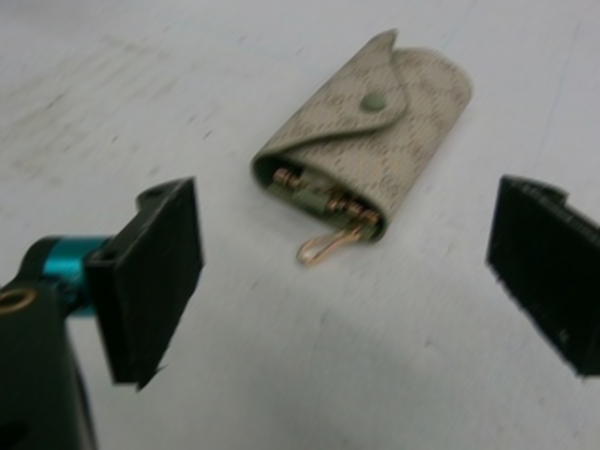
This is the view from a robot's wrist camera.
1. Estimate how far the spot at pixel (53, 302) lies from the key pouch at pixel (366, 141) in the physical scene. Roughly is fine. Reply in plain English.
Approximately 0.13m.
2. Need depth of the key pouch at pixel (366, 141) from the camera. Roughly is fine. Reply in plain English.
That's 0.17m.
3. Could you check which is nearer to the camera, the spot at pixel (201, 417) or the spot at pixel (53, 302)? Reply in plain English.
The spot at pixel (53, 302) is in front.
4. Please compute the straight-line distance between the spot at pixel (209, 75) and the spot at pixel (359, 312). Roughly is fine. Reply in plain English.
It comes to 0.16m.
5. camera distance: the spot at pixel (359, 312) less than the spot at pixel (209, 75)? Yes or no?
yes
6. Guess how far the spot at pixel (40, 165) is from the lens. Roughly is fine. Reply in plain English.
Estimated at 0.19m.
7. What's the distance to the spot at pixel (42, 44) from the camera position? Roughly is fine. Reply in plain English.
0.25m from the camera.
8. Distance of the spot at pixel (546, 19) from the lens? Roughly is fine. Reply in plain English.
That's 0.28m.
